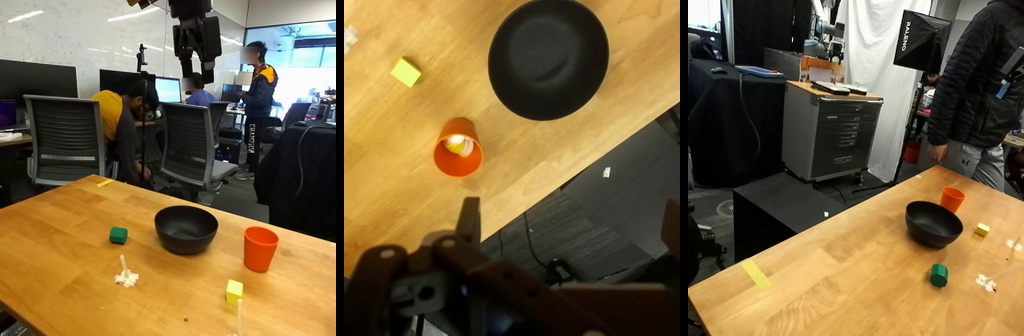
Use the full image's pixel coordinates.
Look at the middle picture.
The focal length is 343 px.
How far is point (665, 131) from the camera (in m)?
0.927
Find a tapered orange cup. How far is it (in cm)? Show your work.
Pixel: (458, 166)
Edge pixels: (447, 122), (465, 176)
Size in the image = sqrt((465 - 447)**2 + (176 - 122)**2) = 57 px
Physical size ~ 9.2 cm
Depth = focal length * physical size / size in the image = 343 * 9.2 / 57 = 55.4 cm
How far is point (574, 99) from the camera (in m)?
0.527
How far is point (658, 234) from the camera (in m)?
1.144
